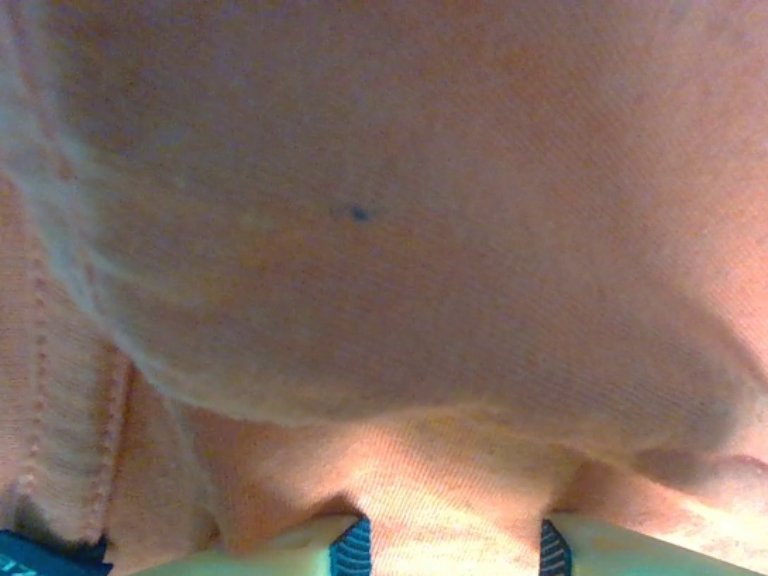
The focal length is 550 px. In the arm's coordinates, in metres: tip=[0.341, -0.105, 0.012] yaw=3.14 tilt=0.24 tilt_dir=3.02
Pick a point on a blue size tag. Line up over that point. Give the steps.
Blue size tag: at (28, 575)
Where the gripper would land: (447, 538)
Error right in the image ≈ -0.061 m
Error up in the image ≈ 0.008 m (as if seen from straight overhead; perspective puts the point's pixel below the landing spot)
Image right, in the arm's axes = (cos(yaw), sin(yaw)) = (cos(3.14), sin(3.14)) = (-1.000, 0.002)
Image up, in the arm's axes = (-sin(yaw), cos(yaw)) = (-0.002, -1.000)
Move = error right × image right + error up × image up = -0.061 × (-1.000, 0.002) + 0.008 × (-0.002, -1.000) = (0.061, -0.008) m
Target = tip + move = (0.341, -0.105) + (0.061, -0.008) = (0.402, -0.113) m
Distance to move = √(0.061² + (-0.008)²) = 0.062 m
Already lined up (within 0.02 m)? 0.062 ≥ 0.02, so no
